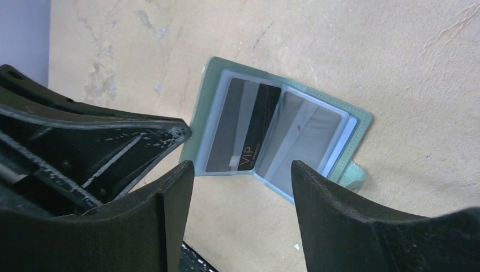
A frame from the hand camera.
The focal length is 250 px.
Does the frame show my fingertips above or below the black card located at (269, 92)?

Below.

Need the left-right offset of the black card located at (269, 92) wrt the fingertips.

Right by 2.3 cm.

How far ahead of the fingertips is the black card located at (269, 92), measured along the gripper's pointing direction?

About 8.6 cm.

